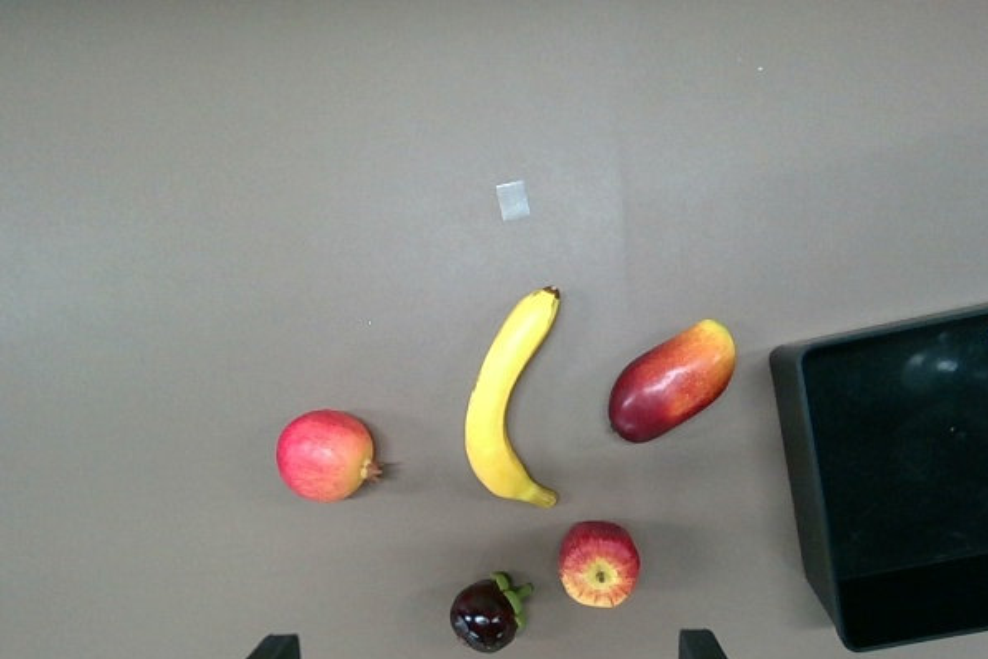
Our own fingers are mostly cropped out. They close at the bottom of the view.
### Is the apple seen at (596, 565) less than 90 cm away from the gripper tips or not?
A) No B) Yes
B

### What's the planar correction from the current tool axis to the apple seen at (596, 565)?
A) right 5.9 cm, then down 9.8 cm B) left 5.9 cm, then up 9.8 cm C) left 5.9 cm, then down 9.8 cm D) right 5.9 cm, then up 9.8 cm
A

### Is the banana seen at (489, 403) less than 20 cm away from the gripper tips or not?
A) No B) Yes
A

